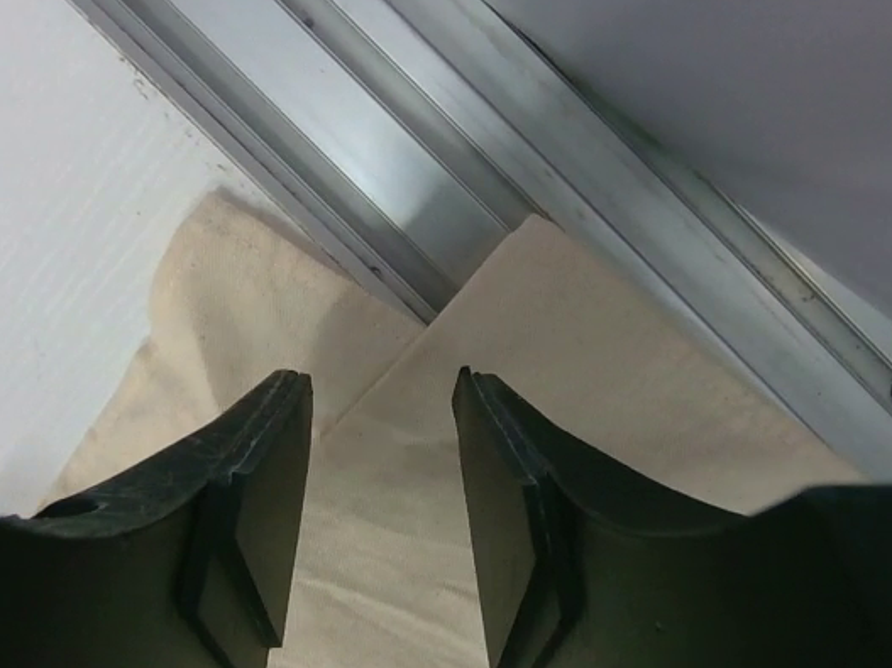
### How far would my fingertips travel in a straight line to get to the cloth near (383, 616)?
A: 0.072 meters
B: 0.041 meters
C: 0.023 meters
A

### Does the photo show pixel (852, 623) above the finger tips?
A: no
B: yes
A

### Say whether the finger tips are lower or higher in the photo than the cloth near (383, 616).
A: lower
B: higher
B

